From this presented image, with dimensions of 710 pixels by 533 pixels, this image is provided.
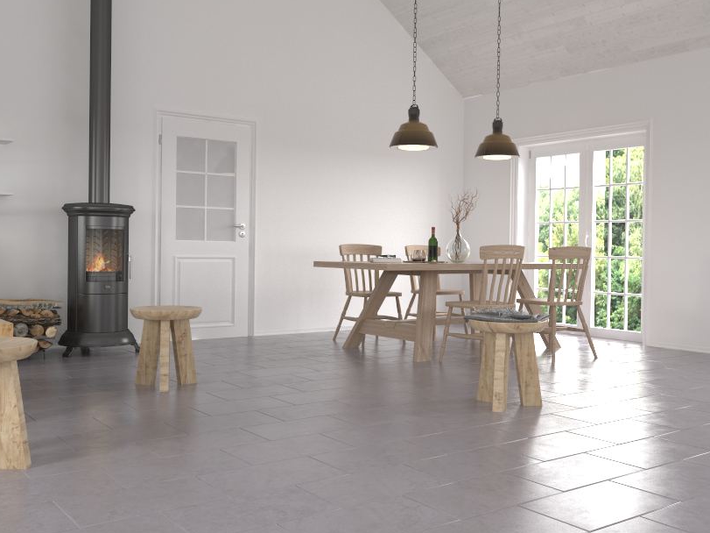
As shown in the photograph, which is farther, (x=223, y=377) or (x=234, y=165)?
(x=234, y=165)

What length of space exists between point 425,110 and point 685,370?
169 inches

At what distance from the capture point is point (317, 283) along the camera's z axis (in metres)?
7.94

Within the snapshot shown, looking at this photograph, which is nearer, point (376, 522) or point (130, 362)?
point (376, 522)

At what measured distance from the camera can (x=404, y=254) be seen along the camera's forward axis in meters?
8.61

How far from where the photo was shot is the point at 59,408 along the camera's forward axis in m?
4.12

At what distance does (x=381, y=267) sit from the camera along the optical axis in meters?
5.79

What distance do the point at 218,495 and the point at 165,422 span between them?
1192mm

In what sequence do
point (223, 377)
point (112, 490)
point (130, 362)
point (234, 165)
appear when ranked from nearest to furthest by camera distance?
point (112, 490)
point (223, 377)
point (130, 362)
point (234, 165)

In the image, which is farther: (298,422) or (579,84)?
(579,84)

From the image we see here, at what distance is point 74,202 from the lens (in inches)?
256

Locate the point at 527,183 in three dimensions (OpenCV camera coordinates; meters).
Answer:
(1.91, -0.92, 8.55)

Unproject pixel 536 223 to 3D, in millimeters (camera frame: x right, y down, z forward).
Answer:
(1984, -474, 8461)

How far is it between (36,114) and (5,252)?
1.14 metres

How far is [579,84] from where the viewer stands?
7732mm

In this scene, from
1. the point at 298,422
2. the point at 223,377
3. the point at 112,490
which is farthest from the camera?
the point at 223,377

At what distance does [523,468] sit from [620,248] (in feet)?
16.6

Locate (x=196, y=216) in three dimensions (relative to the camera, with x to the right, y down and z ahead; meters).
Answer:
(-1.46, -0.46, 7.17)

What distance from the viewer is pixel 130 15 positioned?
265 inches

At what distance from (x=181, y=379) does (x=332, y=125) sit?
3.91 metres

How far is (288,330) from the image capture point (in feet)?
25.4

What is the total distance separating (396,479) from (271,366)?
9.23 feet

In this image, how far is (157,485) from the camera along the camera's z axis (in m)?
2.81
